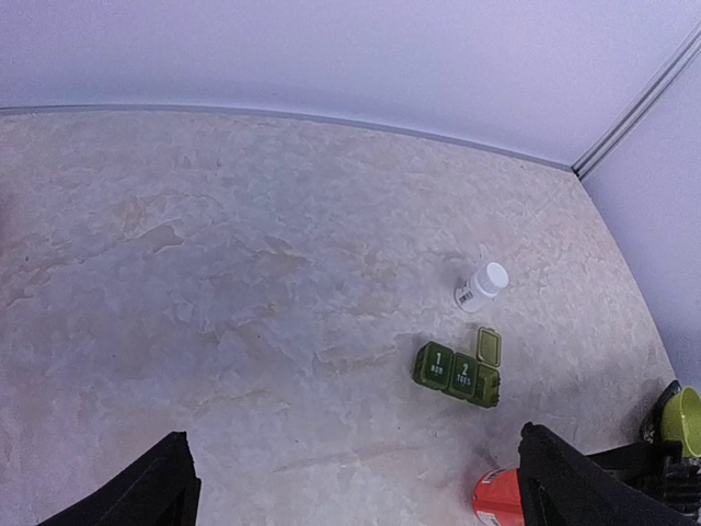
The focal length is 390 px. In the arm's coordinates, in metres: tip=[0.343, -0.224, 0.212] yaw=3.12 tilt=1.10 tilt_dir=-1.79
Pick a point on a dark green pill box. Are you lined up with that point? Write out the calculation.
Dark green pill box: at (458, 373)
Spot straight below the gripper: (257, 481)
Gap right in the picture ≈ 0.169 m
Gap up in the picture ≈ 0.096 m
Picture right, in the arm's axes = (cos(yaw), sin(yaw)) = (cos(3.12), sin(3.12)) = (-1.000, 0.022)
Picture up, in the arm's axes = (-sin(yaw), cos(yaw)) = (-0.022, -1.000)
Move = gap right × picture right + gap up × picture up = 0.169 × (-1.000, 0.022) + 0.096 × (-0.022, -1.000) = (-0.171, -0.092) m
Goal = tip + move = (0.343, -0.224) + (-0.171, -0.092) = (0.172, -0.316) m
Distance to move = √((-0.171)² + (-0.092)²) = 0.194 m
Lined up (within 0.02 m)? 0.194 ≥ 0.02, so no
